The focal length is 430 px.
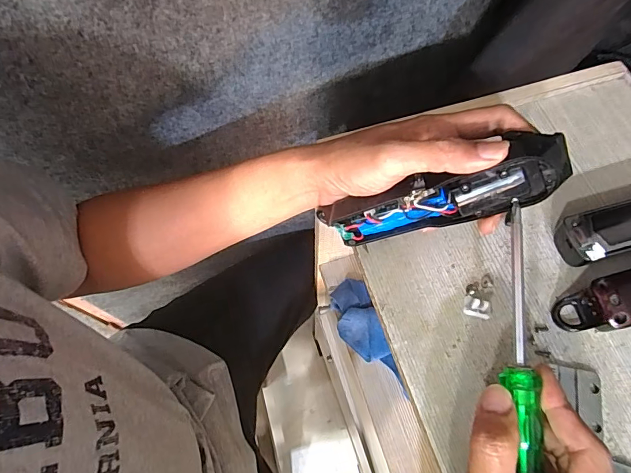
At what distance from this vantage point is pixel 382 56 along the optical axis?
461mm

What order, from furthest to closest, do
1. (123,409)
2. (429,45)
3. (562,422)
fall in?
(429,45)
(123,409)
(562,422)

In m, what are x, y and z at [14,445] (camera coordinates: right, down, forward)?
(-0.157, 0.109, 0.223)

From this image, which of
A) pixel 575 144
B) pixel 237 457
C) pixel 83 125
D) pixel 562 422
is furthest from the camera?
pixel 237 457

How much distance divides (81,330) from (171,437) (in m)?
0.140

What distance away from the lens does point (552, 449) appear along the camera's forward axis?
24.6cm

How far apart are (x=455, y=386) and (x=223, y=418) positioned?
1.171ft

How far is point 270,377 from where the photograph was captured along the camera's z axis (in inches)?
45.06

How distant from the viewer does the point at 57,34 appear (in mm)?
325

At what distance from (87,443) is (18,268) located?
0.429 ft

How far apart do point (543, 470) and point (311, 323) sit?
3.089ft

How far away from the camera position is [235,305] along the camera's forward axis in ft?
2.192

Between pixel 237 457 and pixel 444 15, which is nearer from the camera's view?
pixel 444 15

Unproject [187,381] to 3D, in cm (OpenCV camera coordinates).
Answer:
(-16.5, 18.7, 55.3)

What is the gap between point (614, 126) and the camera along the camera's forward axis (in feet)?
1.231

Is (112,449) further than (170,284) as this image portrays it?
No

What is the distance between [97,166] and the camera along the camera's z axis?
0.467 m

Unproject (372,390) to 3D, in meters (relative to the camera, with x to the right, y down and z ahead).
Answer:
(0.074, 0.201, 0.557)

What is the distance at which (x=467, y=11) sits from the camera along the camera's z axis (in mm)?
449

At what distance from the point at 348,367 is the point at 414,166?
0.634 m

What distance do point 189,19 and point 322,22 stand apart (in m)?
0.119

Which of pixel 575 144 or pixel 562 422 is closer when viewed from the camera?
pixel 562 422

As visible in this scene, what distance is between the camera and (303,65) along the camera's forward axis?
0.435 m
